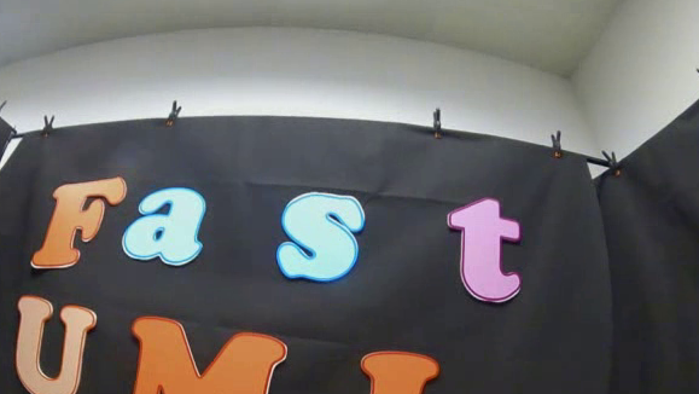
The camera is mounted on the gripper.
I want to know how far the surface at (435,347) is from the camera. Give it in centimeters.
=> 63.7 centimeters
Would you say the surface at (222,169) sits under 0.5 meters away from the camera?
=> nope
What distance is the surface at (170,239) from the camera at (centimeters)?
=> 74.9 centimeters
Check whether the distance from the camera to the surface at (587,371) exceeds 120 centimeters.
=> nope
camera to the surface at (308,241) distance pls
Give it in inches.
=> 29.3 inches
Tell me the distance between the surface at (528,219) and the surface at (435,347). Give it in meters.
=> 0.384 meters
